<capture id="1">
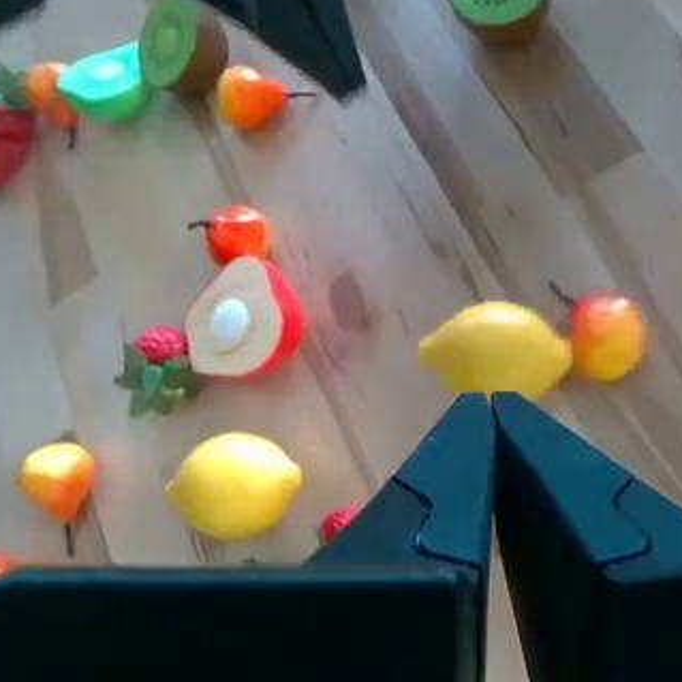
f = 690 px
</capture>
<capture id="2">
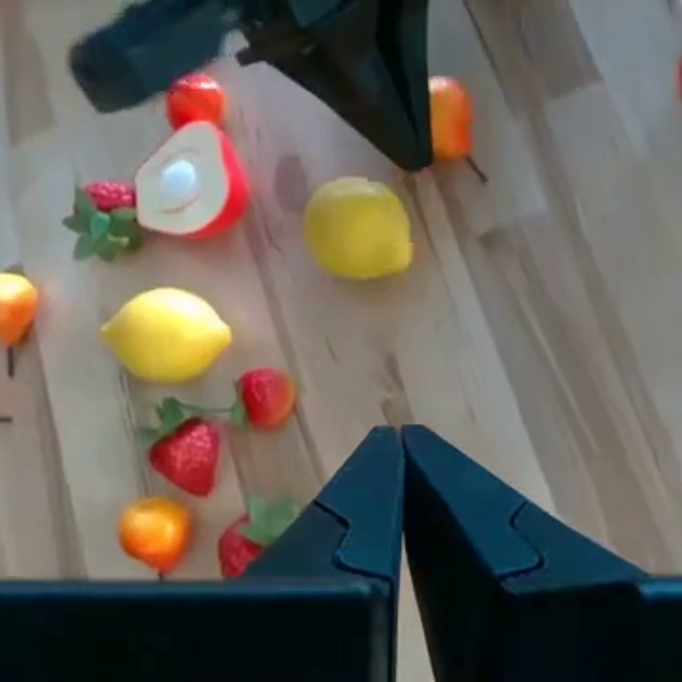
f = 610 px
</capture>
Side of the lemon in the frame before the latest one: left.
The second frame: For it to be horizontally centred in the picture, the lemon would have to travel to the right.
